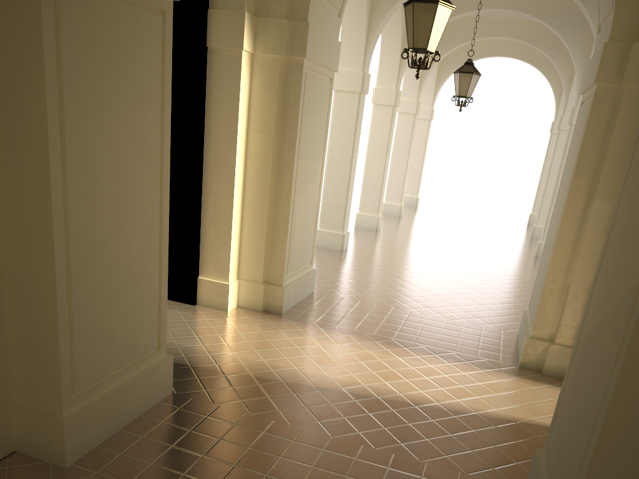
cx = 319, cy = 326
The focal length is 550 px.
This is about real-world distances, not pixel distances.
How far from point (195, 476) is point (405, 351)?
390 cm

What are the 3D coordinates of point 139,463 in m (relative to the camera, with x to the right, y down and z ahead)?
(-1.48, 1.12, 4.48)

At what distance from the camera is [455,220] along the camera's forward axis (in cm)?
2103

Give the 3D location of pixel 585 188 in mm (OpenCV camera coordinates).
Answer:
(3218, -1673, 6623)

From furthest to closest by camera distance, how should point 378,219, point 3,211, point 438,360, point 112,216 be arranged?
point 378,219, point 438,360, point 112,216, point 3,211

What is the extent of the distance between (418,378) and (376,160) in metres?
11.0

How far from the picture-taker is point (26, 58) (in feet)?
11.2

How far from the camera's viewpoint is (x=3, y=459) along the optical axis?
432cm

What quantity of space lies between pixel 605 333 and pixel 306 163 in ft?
18.9

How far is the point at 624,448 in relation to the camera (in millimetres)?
2942

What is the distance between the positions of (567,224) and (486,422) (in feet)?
9.24

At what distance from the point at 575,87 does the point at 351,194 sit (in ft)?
30.8

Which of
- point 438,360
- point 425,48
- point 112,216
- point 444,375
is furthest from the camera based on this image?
point 438,360

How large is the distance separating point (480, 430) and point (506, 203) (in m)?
27.1

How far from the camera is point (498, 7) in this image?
46.2ft

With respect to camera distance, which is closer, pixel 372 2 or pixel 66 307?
pixel 66 307

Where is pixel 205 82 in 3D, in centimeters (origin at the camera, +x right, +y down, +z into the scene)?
(-152, -326, 729)

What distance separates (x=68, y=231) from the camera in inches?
153

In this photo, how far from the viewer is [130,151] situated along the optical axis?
4314 mm

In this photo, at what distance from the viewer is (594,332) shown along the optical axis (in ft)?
11.8

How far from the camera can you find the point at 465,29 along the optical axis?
17.8 metres

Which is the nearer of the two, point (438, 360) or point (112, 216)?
point (112, 216)
